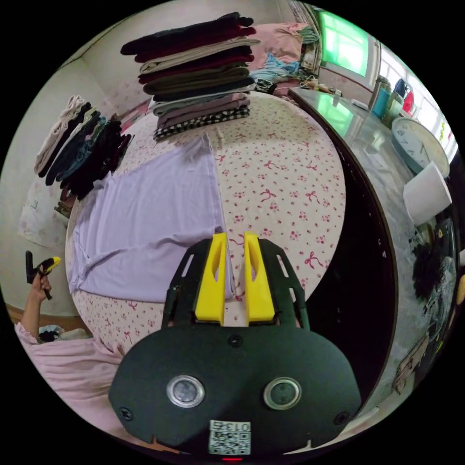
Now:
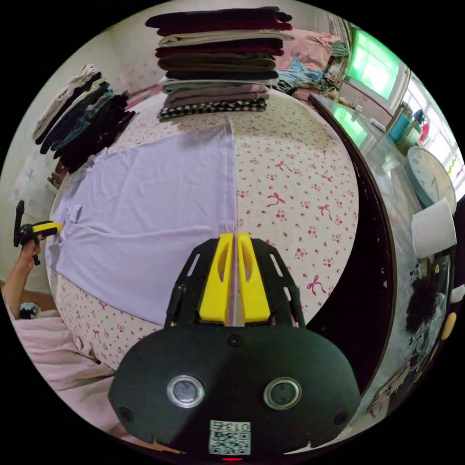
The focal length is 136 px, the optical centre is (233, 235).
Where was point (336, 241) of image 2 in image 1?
[327, 221]
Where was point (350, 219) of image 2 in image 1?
[338, 199]
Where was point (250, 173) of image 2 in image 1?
[243, 176]
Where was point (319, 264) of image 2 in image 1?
[313, 242]
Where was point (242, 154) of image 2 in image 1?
[234, 161]
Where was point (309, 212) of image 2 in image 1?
[298, 200]
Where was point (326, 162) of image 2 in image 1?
[309, 153]
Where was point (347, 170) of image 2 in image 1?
[330, 157]
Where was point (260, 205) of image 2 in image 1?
[255, 201]
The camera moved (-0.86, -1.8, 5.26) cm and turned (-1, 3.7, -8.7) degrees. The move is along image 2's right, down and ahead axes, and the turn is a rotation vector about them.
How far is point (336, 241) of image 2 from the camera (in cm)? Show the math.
Same point in image 1: (327, 221)
Lens distortion: too large to triangulate
Estimated depth ≈ 22.2 cm
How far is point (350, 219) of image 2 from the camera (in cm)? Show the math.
Same point in image 1: (338, 199)
Lens distortion: too large to triangulate
Estimated depth ≈ 23.5 cm
